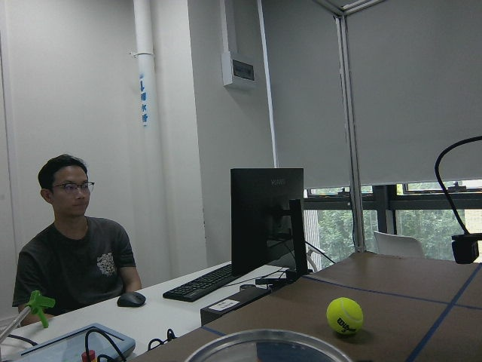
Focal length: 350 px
> From this photo, how wide is the tennis ball, in centimeters?
about 6.8 centimetres
> what is distance of the person to the camera
Measure in centimeters.
about 145.3 centimetres
